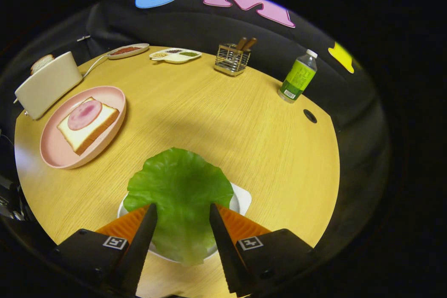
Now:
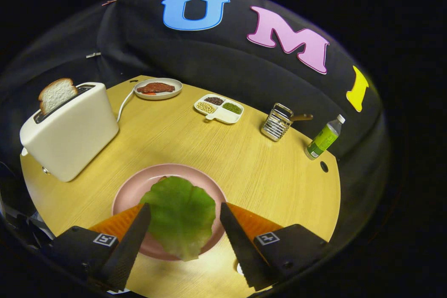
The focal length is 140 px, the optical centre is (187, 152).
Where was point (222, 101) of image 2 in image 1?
[180, 51]
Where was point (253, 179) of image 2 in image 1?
[181, 101]
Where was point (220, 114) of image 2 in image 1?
[170, 58]
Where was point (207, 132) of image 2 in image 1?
[151, 71]
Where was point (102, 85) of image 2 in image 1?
[70, 52]
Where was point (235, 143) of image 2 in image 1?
[175, 76]
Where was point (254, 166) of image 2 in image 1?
[188, 91]
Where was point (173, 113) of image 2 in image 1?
[130, 64]
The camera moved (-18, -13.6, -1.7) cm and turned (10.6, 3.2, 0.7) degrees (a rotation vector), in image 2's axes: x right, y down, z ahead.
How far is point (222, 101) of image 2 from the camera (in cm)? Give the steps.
Match in image 1: (180, 51)
Lens distortion: too large to triangulate
Depth by eye ~ 48.0 cm
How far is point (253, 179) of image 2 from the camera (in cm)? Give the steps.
Match in image 1: (181, 101)
Lens distortion: too large to triangulate
Depth by eye ~ 29.1 cm
